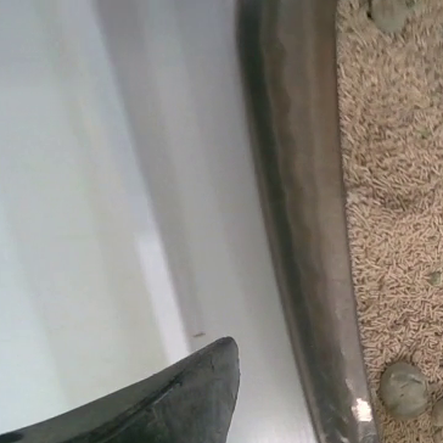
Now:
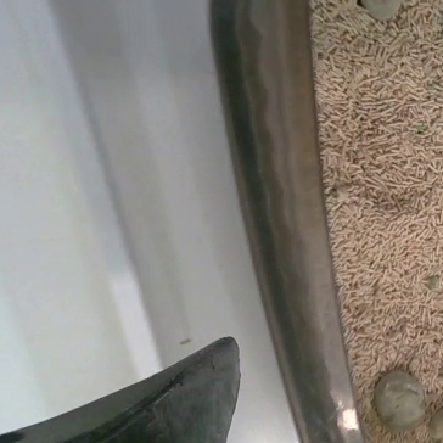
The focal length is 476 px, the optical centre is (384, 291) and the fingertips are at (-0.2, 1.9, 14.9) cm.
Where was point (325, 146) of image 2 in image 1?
[342, 149]
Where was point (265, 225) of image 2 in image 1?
[285, 223]
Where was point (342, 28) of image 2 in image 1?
[352, 39]
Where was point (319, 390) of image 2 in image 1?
[333, 376]
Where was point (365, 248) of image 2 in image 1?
[372, 246]
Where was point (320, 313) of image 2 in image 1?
[337, 303]
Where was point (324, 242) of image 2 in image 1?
[342, 238]
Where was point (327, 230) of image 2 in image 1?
[345, 226]
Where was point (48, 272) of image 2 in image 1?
[70, 266]
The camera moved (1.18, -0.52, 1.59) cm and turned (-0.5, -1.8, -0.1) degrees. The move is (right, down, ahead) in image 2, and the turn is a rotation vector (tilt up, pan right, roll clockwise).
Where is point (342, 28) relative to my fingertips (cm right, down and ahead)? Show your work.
Match in image 1: (352, 39)
Lens distortion: small
Corrected for the turn = (352, 39) rotated by (0.5, 1.8, 0.1) degrees = (367, 34)
Parallax in x = 367 - 342 = 25 px
Pixels from centre = 367 - 384 = -17 px
Depth = (focal length * move right - pixels from centre * move ahead) / parallax = (476 * 1.18 - (-17) * 1.59) / 25 = (561.68 - (-27.03)) / 25 = 588.71 / 25 = 23.5 cm
Right of the camera ~ -2.1 cm
Down from the camera ~ -13.1 cm
From the fingertips = (right, down, depth) - fingertips = (-2.1, -13.1, 23.5) - (-0.2, 1.9, 14.9) = (-1.9, -15.0, 8.6) cm
Is that point where the fingertips would close? no
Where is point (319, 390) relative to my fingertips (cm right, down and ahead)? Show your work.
Match in image 1: (333, 376)
Lens distortion: small
Corrected for the turn = (333, 376) rotated by (0.5, 1.8, 0.1) degrees = (348, 371)
Parallax in x = 348 - 319 = 29 px
Pixels from centre = 348 - 384 = -36 px
Depth = (focal length * move right - pixels from centre * move ahead) / parallax = (476 * 1.18 - (-36) * 1.59) / 29 = (561.68 - (-57.24)) / 29 = 618.92 / 29 = 21.3 cm
Right of the camera = (x - centre x) * depth / focal length = (319 - 384) * 21.3 / 476 = -2.9 cm
Down from the camera = (y - centre y) * depth / focal length = (390 - 291) * 21.3 / 476 = 4.4 cm
From the fingertips = (right, down, depth) - fingertips = (-2.9, 4.4, 21.3) - (-0.2, 1.9, 14.9) = (-2.7, 2.5, 6.4) cm
Is that point where the fingertips would close? no
